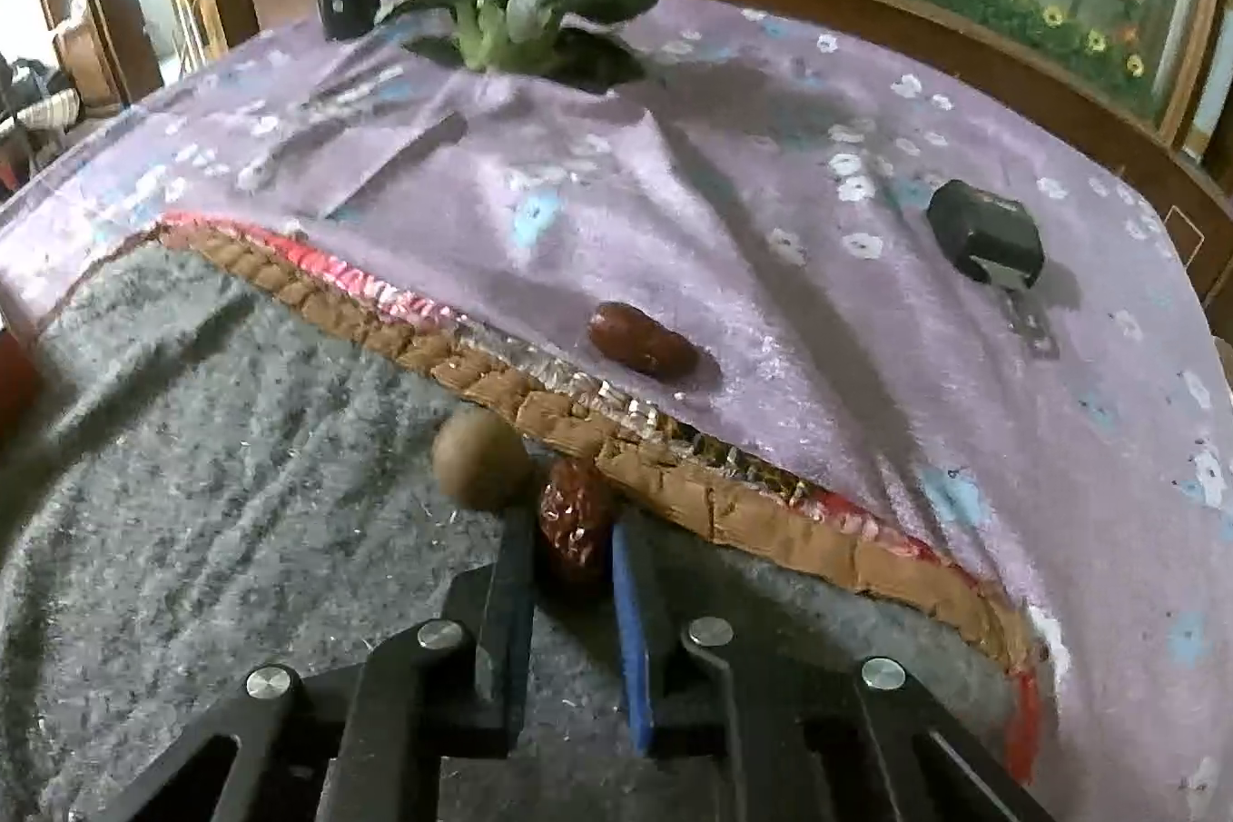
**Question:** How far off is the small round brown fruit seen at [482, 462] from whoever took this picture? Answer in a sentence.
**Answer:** The small round brown fruit seen at [482, 462] has a depth from the camera of 11.8cm.

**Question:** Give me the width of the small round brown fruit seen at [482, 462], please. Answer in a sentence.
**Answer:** The span of the small round brown fruit seen at [482, 462] from edge to edge is 2.2cm.

